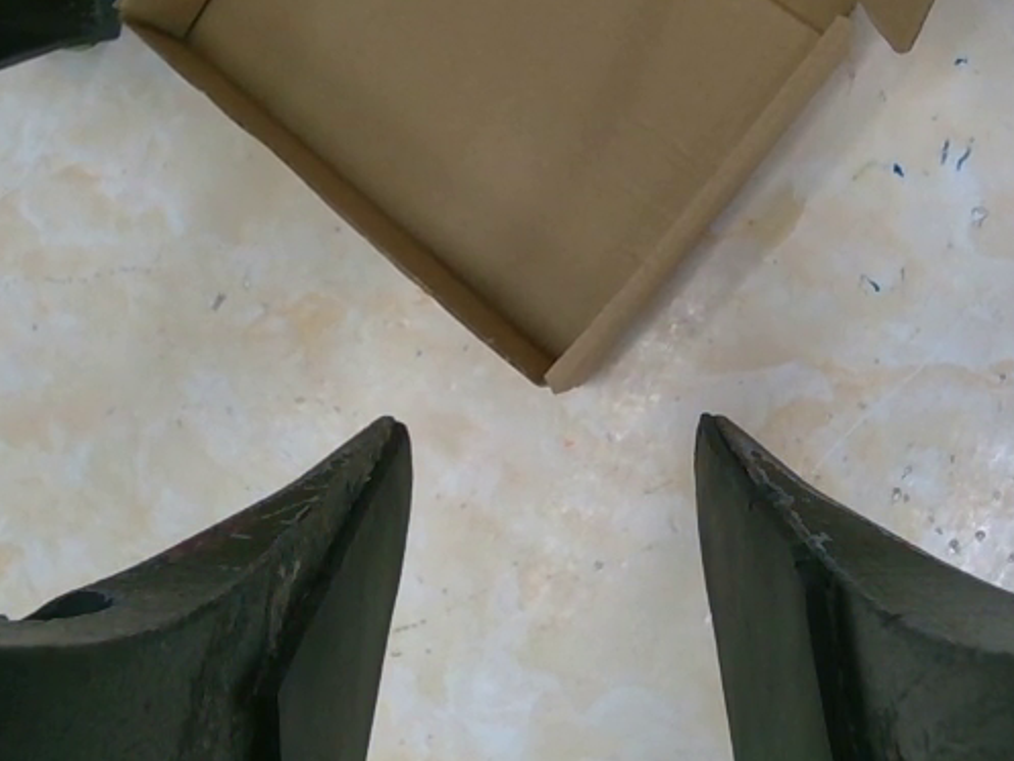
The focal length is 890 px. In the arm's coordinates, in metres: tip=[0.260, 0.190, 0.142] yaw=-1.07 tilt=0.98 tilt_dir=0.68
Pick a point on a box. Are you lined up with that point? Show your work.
Box: pixel (507, 11)
Where the gripper would land, going straight down: (669, 414)
Gap right in the picture ~ -0.052 m
Gap up in the picture ~ 0.132 m
Picture right, in the arm's axes = (cos(yaw), sin(yaw)) = (cos(-1.07), sin(-1.07)) = (0.480, -0.877)
Picture up, in the arm's axes = (-sin(yaw), cos(yaw)) = (0.877, 0.480)
Move = gap right * picture right + gap up * picture up = -0.052 * (0.480, -0.877) + 0.132 * (0.877, 0.480) = (0.091, 0.109) m
Target = tip + move = (0.260, 0.190) + (0.091, 0.109) = (0.351, 0.299) m
Distance to move = sqrt(0.091**2 + 0.109**2) = 0.142 m
Lined up (within 0.02 m)? 0.142 >= 0.02, so no
